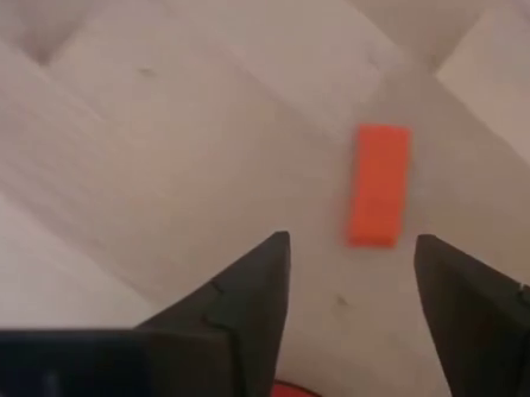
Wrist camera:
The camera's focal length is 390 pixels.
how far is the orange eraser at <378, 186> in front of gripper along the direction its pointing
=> It's 4.9 cm.
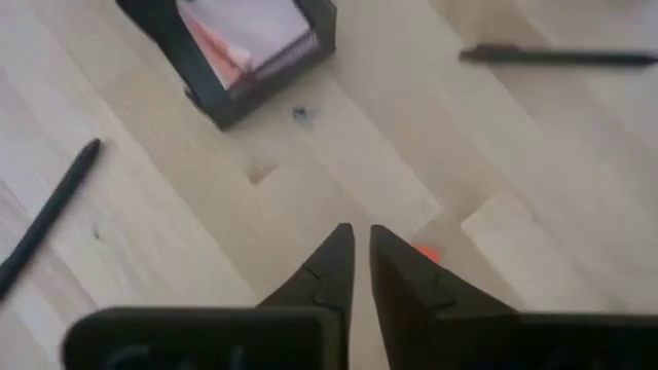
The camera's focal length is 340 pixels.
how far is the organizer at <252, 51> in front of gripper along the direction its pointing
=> It's 14.8 cm.
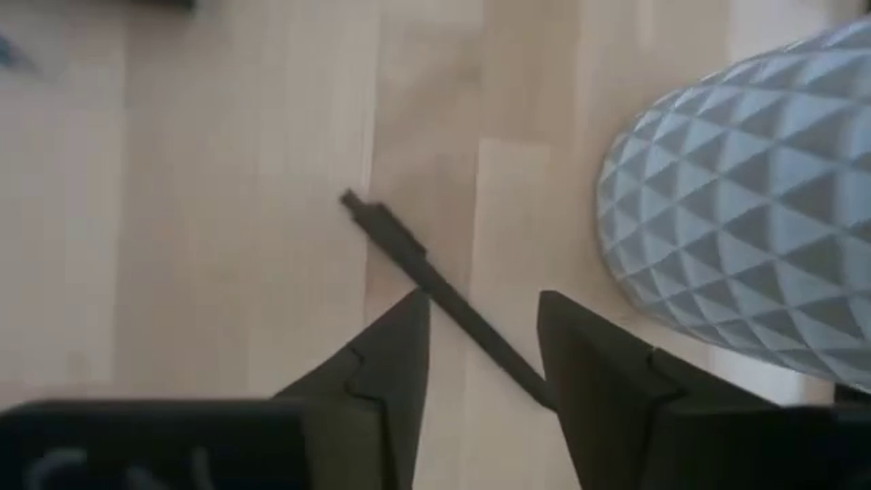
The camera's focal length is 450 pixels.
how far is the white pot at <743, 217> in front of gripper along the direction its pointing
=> It's 4.4 cm.
